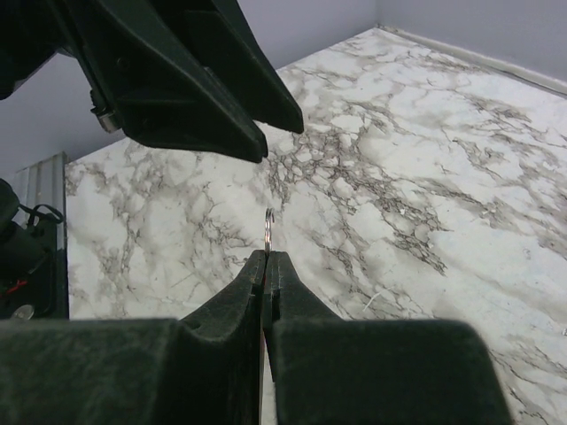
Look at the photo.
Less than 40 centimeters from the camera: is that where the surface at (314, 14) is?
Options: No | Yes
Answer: No
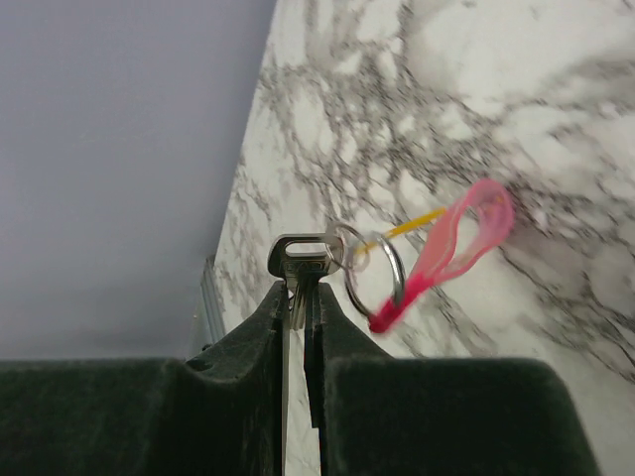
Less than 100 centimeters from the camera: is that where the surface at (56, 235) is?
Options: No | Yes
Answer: Yes
